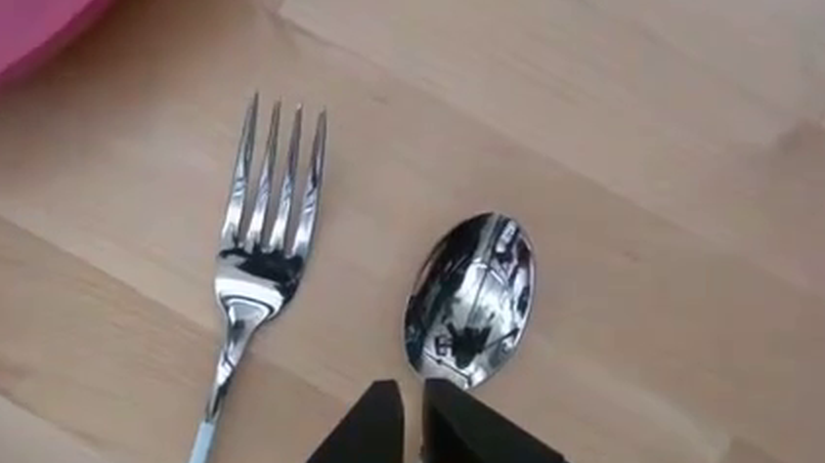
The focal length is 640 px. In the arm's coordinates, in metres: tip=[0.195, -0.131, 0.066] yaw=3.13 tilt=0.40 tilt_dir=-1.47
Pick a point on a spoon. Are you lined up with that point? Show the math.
Spoon: pixel (472, 325)
Where the gripper would land: (406, 381)
Offset right in the picture ≈ 0.017 m
Offset up in the picture ≈ 0.016 m
Picture right, in the arm's axes = (cos(yaw), sin(yaw)) = (cos(3.13), sin(3.13)) = (-1.000, 0.012)
Picture up, in the arm's axes = (-sin(yaw), cos(yaw)) = (-0.012, -1.000)
Move = offset right · picture right + offset up · picture up = 0.017 · (-1.000, 0.012) + 0.016 · (-0.012, -1.000) = (-0.017, -0.016) m
Target = tip + move = (0.195, -0.131) + (-0.017, -0.016) = (0.178, -0.147) m
Length of the move = √((-0.017)² + (-0.016)²) = 0.023 m
Lined up (within 0.02 m)? 0.023 ≥ 0.02, so no
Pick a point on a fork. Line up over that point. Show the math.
Fork: pixel (260, 247)
Where the gripper would land: (406, 381)
Offset right in the picture ≈ -0.042 m
Offset up in the picture ≈ 0.039 m
Picture right, in the arm's axes = (cos(yaw), sin(yaw)) = (cos(3.13), sin(3.13)) = (-1.000, 0.012)
Picture up, in the arm's axes = (-sin(yaw), cos(yaw)) = (-0.012, -1.000)
Move = offset right · picture right + offset up · picture up = -0.042 · (-1.000, 0.012) + 0.039 · (-0.012, -1.000) = (0.042, -0.040) m
Target = tip + move = (0.195, -0.131) + (0.042, -0.040) = (0.237, -0.171) m
Length of the move = √(0.042² + (-0.040)²) = 0.058 m
Lined up already (within 0.02 m)? 0.058 ≥ 0.02, so no
